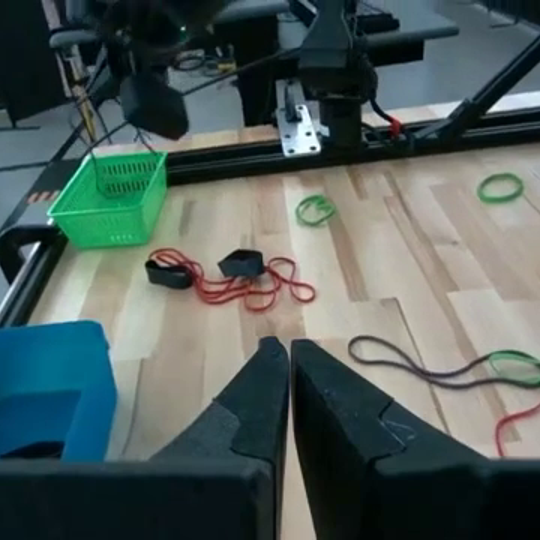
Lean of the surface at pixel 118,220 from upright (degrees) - 10 degrees
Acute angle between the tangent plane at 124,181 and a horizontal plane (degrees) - 75 degrees
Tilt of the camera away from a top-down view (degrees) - 53 degrees
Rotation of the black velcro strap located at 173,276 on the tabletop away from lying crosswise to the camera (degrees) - 15 degrees
